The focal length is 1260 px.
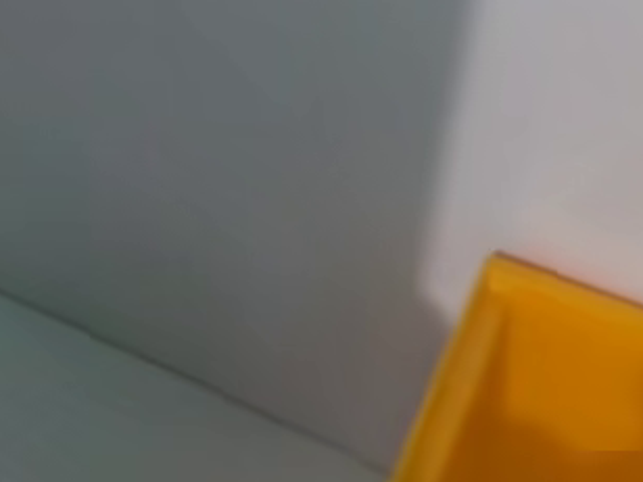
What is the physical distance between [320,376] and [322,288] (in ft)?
0.123

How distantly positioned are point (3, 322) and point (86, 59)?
12.9cm

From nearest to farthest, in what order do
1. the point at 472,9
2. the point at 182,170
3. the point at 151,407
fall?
the point at 472,9 < the point at 182,170 < the point at 151,407

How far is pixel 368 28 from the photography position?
32.0 cm

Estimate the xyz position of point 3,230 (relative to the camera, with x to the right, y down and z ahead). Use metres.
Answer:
(-0.107, -0.004, 0.432)

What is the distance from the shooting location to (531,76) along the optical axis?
1.022ft

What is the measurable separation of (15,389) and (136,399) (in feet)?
0.132

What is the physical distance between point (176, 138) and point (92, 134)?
0.098 feet

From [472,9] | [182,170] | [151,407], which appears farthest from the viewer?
[151,407]

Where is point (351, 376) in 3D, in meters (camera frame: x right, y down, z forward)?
(0.010, 0.044, 0.406)

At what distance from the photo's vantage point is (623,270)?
0.337 metres

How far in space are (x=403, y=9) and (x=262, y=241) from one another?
9.5 cm

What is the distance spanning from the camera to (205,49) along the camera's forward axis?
0.340 metres

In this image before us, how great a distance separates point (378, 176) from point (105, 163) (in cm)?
9.0

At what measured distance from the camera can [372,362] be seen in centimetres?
39.8

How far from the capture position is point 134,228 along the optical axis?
40.1 centimetres

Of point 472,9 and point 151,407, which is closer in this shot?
point 472,9

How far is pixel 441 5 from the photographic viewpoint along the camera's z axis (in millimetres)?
310

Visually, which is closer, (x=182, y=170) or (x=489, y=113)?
(x=489, y=113)

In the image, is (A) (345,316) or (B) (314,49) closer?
(B) (314,49)

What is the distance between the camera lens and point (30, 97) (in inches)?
15.09

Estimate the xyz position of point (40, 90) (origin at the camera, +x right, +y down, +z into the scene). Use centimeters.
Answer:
(-8.3, -4.5, 37.9)

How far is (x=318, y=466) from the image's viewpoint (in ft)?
1.396
